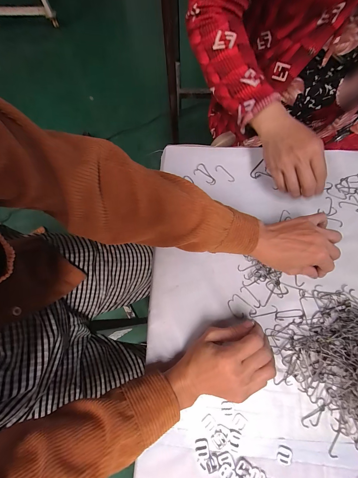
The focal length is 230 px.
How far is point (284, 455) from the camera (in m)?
0.287
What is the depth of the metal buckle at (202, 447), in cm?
29.4
